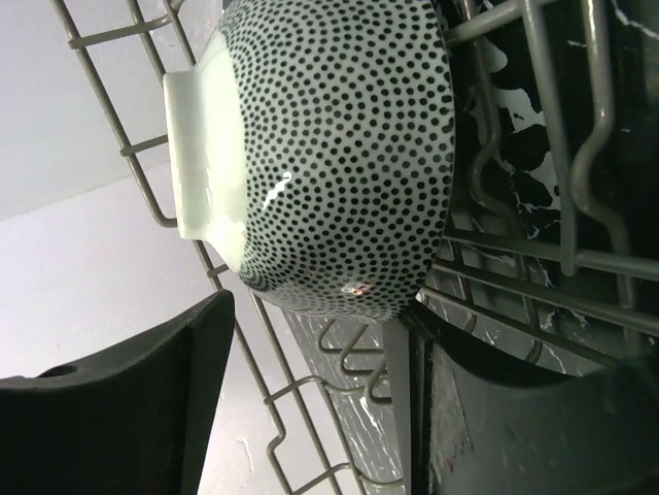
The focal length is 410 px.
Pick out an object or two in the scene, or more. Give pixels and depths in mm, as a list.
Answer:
- tines (330, 155): 94 mm

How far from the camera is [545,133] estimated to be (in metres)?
0.097

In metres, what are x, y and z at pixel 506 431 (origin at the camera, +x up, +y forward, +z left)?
(-0.026, 0.057, -0.025)

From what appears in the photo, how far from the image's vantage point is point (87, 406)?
0.203 ft

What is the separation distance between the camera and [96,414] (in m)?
0.064

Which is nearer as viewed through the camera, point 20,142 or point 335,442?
point 20,142

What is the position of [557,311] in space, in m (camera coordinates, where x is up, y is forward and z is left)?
(-0.018, 0.118, -0.067)

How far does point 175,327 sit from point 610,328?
11.5 cm

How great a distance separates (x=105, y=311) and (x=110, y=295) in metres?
0.025

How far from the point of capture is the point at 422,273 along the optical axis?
0.108 m

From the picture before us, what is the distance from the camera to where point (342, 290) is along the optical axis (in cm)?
11.3

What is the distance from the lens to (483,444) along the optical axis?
0.065m

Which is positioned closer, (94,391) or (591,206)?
(94,391)

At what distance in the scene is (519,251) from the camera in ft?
0.371

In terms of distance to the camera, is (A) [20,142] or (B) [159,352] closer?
(B) [159,352]

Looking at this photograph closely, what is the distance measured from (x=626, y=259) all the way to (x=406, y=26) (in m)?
0.070

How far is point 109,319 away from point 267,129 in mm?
596

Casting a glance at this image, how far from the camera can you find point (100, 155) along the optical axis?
50.7 centimetres
